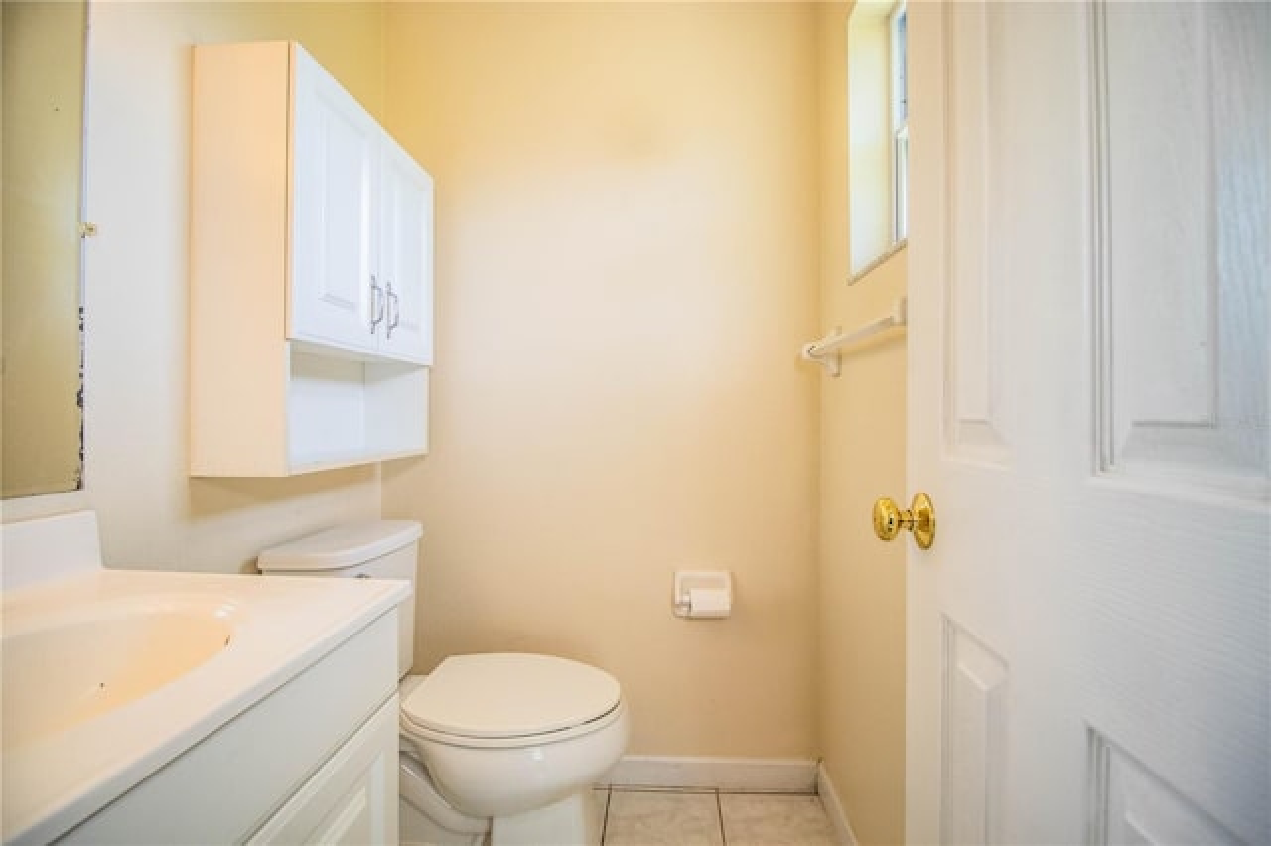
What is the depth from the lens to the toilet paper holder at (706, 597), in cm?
147.6
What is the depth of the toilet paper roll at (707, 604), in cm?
144.0
